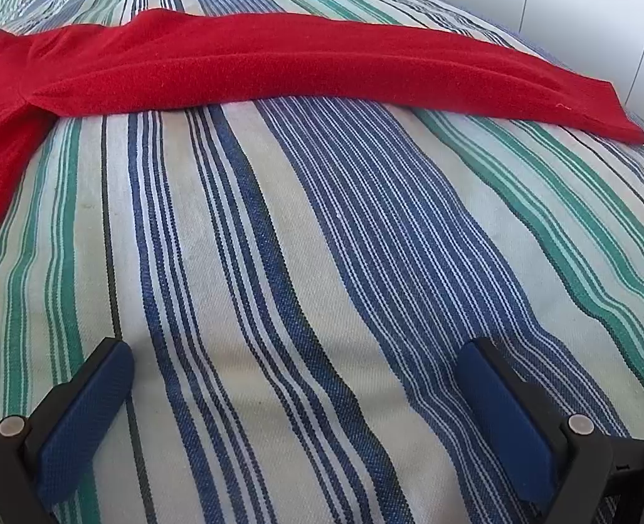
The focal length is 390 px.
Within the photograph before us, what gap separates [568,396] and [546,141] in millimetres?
108

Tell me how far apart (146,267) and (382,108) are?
0.115 metres

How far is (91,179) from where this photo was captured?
0.135 meters

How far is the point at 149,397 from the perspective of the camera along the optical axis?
8.4 cm

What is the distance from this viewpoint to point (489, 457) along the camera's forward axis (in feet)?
0.250

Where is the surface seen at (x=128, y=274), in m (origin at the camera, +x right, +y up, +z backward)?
(-0.058, -0.005, -0.106)

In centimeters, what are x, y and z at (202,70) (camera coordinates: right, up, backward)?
(-5.3, 8.7, -15.4)

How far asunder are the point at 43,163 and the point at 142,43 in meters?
0.109

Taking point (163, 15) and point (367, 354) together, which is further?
point (163, 15)

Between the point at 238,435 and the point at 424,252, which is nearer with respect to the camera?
the point at 238,435

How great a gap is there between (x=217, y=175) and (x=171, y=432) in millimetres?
89

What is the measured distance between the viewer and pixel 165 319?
97 millimetres

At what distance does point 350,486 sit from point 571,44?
103.2cm

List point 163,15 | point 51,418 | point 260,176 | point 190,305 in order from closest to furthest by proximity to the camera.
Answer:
point 51,418 < point 190,305 < point 260,176 < point 163,15

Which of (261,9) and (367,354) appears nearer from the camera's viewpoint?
(367,354)

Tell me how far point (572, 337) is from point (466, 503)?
0.058 meters

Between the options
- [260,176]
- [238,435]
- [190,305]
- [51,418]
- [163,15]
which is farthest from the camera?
[163,15]

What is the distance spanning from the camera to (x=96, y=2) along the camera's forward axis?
353 mm

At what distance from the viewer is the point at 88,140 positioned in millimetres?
151

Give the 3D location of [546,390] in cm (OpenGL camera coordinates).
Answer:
(6.1, -3.5, -8.8)

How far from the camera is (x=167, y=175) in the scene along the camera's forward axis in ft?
0.437

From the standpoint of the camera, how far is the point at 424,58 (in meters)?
0.149

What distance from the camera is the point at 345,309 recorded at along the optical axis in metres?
0.100
